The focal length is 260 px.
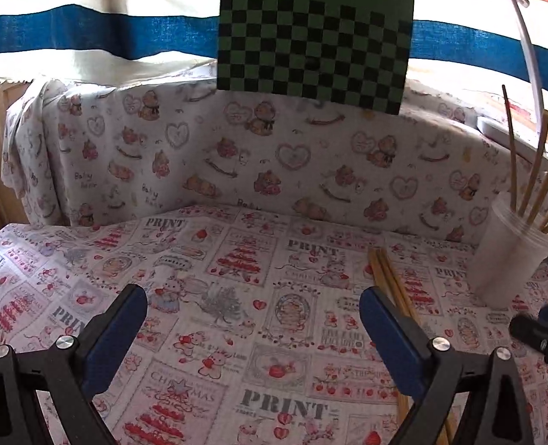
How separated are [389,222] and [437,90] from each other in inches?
8.64

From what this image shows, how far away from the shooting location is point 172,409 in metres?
0.12

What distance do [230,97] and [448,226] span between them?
309 mm

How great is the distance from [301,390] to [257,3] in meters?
0.30

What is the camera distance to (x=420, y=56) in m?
0.28

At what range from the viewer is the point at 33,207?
0.34 m

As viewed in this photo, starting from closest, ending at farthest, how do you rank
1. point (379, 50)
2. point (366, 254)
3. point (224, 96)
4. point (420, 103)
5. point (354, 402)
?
point (354, 402), point (379, 50), point (224, 96), point (366, 254), point (420, 103)

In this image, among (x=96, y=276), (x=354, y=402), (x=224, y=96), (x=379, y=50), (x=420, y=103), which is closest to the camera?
(x=354, y=402)

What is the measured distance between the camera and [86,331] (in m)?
0.07

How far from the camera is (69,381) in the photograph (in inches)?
1.69

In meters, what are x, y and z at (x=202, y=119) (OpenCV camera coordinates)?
(-0.074, -0.108, 0.253)

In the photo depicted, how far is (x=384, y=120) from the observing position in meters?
0.23

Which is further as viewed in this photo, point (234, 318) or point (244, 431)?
point (234, 318)

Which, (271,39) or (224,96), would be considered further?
(224,96)

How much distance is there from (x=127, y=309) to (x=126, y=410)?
92mm

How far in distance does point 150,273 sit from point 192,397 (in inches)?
4.81

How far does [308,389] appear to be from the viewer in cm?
14.5

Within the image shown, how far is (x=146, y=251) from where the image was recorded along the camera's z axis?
9.91 inches

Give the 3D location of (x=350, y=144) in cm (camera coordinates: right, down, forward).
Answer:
(8.0, -8.0, 25.5)

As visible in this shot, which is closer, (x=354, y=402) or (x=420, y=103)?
(x=354, y=402)

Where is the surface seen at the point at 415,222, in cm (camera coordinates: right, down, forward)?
(17.9, 0.2, 29.6)

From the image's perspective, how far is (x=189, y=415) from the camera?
119 millimetres

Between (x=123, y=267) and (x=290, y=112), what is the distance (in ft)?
0.74
